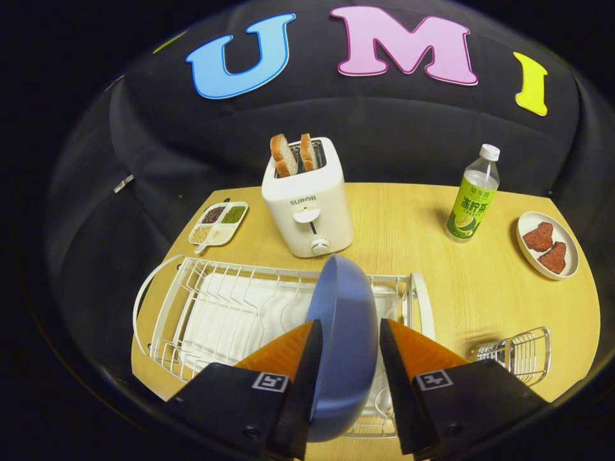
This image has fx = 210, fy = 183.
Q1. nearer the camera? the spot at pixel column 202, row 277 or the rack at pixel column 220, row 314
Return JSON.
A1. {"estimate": "rack at pixel column 220, row 314"}

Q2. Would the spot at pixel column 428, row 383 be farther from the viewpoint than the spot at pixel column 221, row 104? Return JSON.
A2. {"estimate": false}

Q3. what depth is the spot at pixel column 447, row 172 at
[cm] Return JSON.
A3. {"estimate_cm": 48.4}

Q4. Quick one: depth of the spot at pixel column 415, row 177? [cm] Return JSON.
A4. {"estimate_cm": 52.7}

